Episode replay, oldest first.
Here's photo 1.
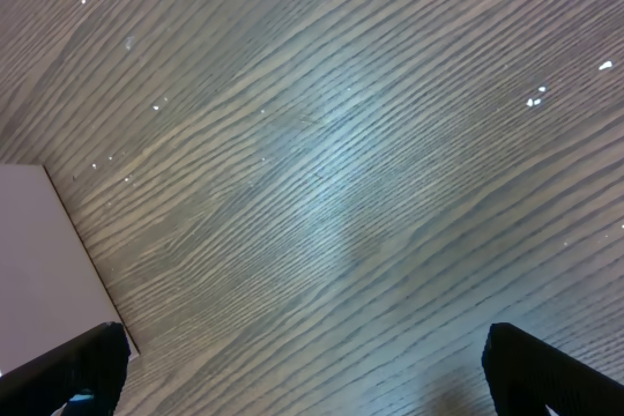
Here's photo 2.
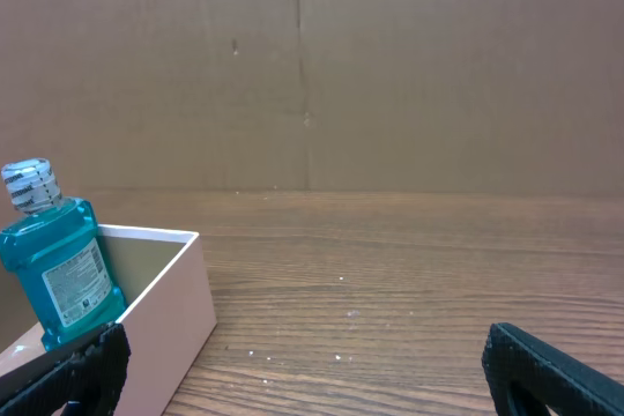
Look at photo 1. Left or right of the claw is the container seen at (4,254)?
left

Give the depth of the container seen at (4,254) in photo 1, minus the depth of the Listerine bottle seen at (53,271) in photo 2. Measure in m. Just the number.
-0.039

